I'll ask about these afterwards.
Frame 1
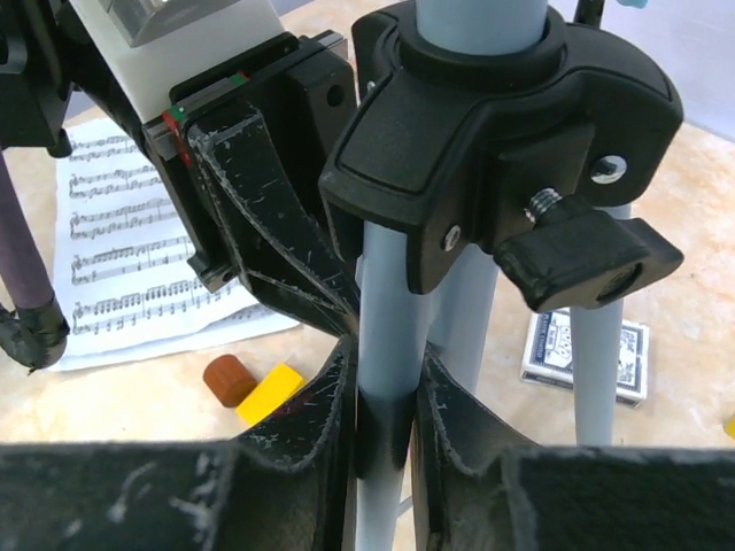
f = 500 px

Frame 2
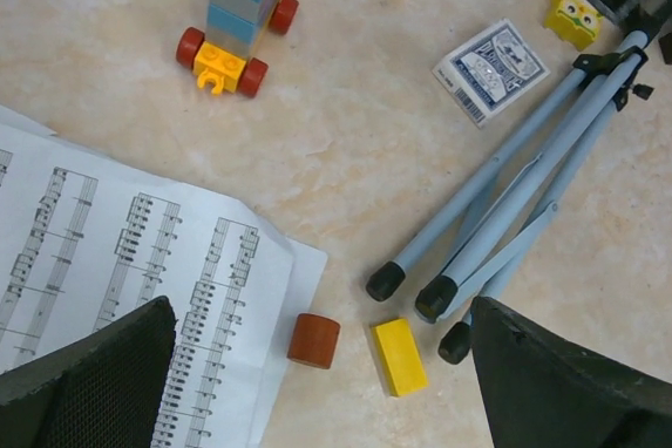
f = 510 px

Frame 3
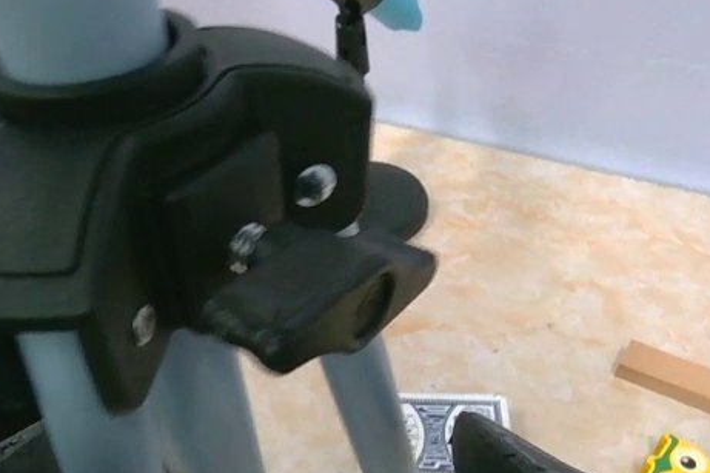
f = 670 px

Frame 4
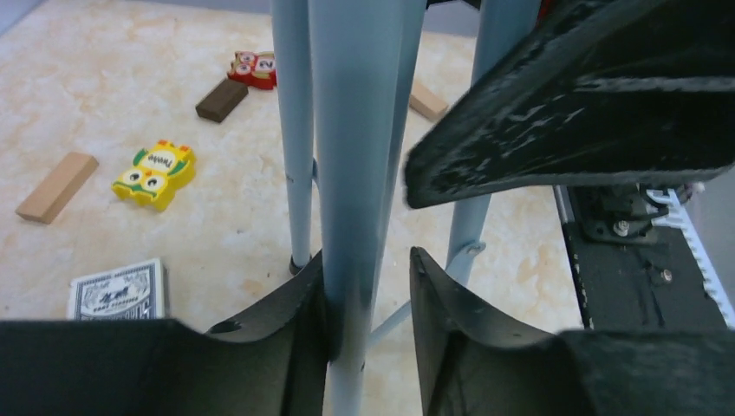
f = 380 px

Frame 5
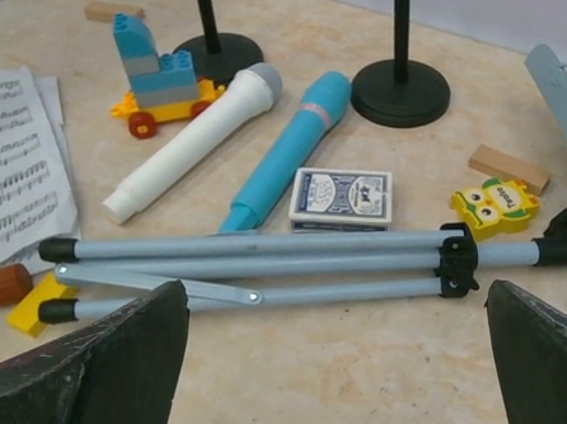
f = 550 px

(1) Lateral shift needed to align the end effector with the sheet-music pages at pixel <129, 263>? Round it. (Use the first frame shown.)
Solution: Left by 10in.
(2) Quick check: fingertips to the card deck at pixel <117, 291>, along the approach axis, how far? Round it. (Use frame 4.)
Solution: Around 2in.
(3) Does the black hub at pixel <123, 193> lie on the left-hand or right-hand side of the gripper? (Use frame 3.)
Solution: Left.
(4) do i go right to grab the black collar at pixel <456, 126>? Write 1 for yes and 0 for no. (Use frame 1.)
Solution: 1
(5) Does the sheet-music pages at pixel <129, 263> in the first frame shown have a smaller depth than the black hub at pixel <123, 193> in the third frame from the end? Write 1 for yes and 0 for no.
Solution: 0
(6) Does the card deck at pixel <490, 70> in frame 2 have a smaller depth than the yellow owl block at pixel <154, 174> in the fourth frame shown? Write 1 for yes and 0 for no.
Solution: 0
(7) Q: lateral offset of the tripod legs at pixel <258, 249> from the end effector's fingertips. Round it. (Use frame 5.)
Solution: Left by 3in.
